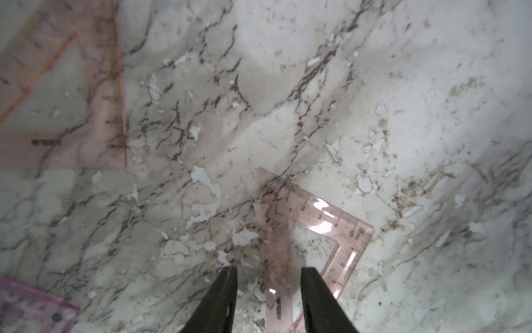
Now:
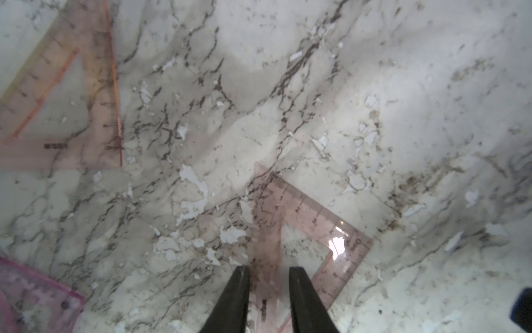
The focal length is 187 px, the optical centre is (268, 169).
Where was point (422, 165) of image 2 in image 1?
[422, 171]
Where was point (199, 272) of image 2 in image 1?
[209, 276]
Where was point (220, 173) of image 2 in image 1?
[234, 176]
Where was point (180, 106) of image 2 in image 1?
[193, 105]
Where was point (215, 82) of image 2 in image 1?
[232, 82]
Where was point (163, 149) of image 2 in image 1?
[174, 149]
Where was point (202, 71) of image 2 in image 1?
[218, 69]
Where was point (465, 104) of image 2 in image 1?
[459, 117]
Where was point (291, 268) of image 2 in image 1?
[303, 268]
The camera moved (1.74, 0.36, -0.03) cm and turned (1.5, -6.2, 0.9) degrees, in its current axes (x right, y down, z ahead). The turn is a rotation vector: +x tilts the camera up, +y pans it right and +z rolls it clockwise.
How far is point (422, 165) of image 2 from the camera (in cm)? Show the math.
In image 1: (422, 171)
Lens distortion: small
Without the rotation = (422, 171) rotated by (-1.5, 6.2, -0.9) degrees = (460, 174)
Disparity in x = 460 - 422 = 38 px
Pixels from centre = 460 - 268 = 192 px
Depth = (focal length * move right - pixels from centre * move ahead) / disparity = (187 * 1.74 - 192 * (-0.03)) / 38 = (325.38 - (-5.76)) / 38 = 331.14 / 38 = 8.7 cm
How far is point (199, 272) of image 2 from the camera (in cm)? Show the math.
In image 1: (209, 276)
Lens distortion: small, but non-square pixels can throw off triangulation
Depth: about 10.0 cm
